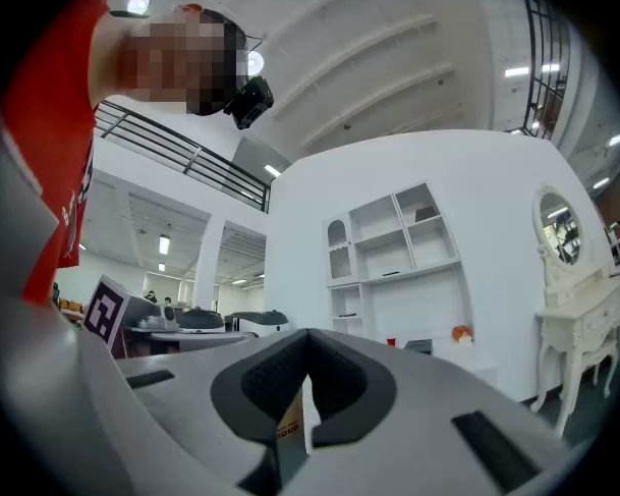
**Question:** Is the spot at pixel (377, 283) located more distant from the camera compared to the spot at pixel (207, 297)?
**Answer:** no

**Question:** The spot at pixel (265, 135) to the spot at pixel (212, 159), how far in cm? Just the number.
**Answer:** 127

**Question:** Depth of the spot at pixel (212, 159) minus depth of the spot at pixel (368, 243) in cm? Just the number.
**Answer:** 106

